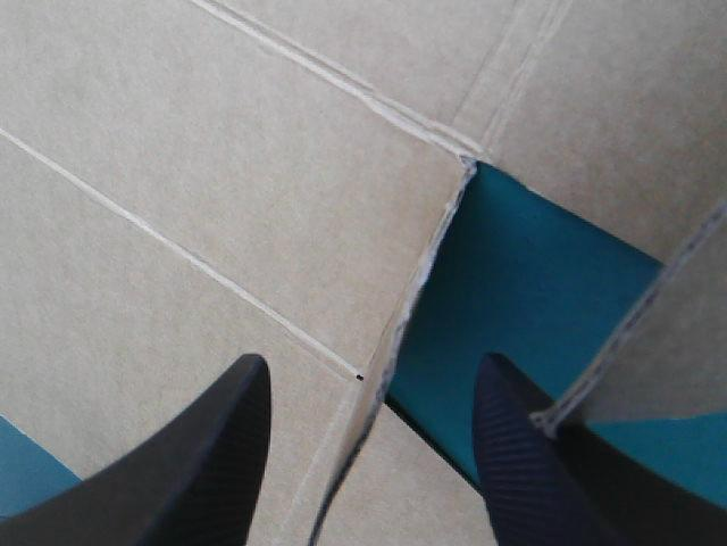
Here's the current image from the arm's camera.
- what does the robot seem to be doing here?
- folding or handling cardboard
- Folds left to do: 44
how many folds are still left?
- There are 44 folds left to do.
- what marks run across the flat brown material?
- straight pale crease lines
- Distance of the box at (227, 182) from the lens?
- 0.201m.
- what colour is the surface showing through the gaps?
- dark teal blue
